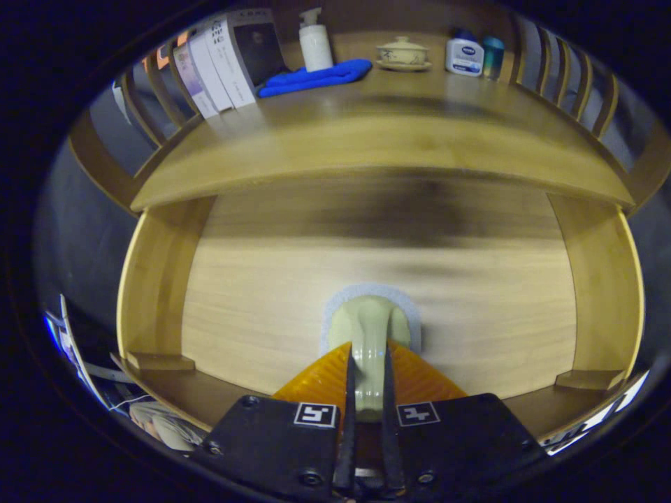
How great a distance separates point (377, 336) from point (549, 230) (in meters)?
0.249

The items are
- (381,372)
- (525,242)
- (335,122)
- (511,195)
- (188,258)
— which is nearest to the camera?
(381,372)

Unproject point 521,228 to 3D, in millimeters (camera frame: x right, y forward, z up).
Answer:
(205, 186, 31)

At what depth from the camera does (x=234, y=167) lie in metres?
0.144

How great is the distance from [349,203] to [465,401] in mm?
234

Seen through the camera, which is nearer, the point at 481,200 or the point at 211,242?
the point at 481,200

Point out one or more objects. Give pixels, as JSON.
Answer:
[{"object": "blue cloth", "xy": [313, 77]}, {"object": "pale green drawer handle", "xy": [369, 325]}, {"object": "lidded ceramic bowl", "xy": [403, 53]}, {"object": "white pump bottle", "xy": [316, 42]}]

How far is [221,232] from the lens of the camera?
277 mm

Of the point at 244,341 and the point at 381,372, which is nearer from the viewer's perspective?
the point at 381,372

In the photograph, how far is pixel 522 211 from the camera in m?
0.194

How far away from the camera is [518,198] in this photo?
20.2 cm

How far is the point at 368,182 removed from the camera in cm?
25.7

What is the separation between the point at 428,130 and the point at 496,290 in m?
0.173

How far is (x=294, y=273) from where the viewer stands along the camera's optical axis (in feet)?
0.743

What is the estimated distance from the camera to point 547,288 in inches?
5.94

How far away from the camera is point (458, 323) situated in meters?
0.168

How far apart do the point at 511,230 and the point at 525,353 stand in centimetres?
15.3

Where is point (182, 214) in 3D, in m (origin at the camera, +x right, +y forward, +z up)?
(-0.208, 0.243, 0.055)
